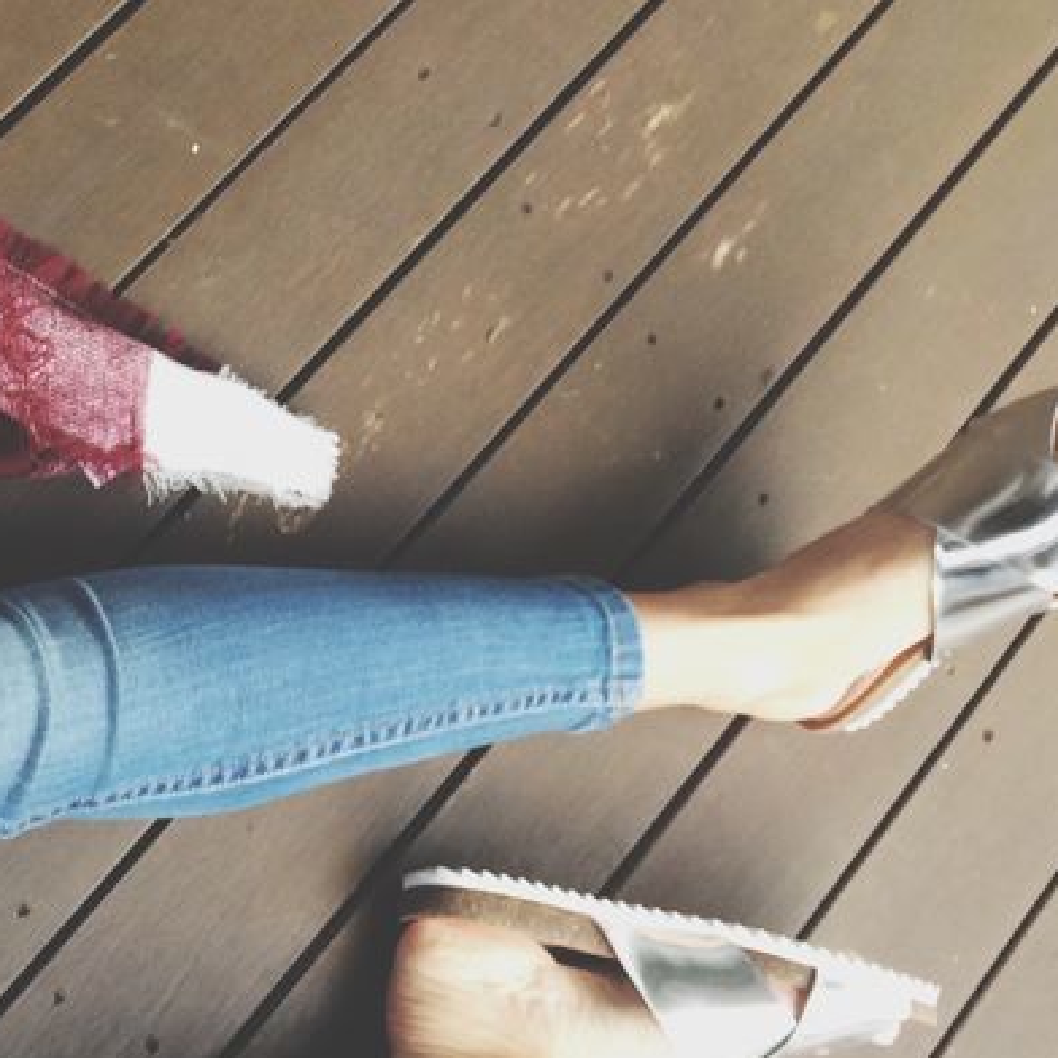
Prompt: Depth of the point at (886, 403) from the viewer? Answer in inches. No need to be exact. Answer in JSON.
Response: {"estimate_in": 62}

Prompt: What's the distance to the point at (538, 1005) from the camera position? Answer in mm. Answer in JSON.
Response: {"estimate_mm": 1363}

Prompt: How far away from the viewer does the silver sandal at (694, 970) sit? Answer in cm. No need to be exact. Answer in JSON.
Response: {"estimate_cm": 139}

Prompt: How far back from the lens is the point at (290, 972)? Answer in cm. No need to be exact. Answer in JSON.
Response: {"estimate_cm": 142}

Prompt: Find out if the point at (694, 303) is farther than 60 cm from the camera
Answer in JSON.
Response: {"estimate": true}

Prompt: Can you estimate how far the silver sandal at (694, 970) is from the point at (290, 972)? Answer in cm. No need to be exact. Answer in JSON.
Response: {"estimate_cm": 18}

